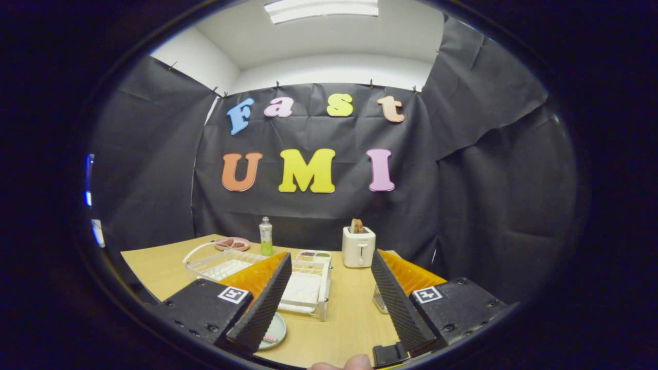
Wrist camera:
Relative to the white dish rack at (303, 290), pixel (363, 73) is further back by 0.73 m.
Looking through the camera, pixel (456, 237) is about 0.68 m away.
The distance between the lens and pixel (255, 124) is 1.01 m.
From the camera, pixel (244, 96) is more distant than pixel (450, 114) by 0.35 m.
The camera is separated from pixel (454, 218) by 0.74 m.
